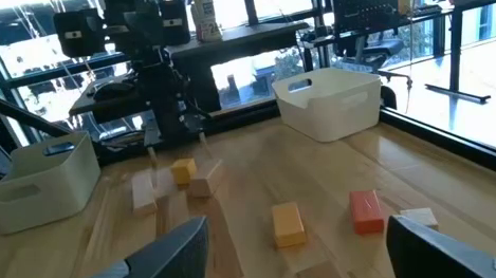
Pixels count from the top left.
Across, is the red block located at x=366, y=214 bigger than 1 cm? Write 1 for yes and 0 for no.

1

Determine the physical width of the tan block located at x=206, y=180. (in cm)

Probably around 4 cm.

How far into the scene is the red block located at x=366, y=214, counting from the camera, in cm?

I'd say 36 cm.

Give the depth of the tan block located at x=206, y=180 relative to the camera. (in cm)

About 48 cm.

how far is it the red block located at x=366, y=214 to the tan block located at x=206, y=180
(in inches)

Close to 9 in.

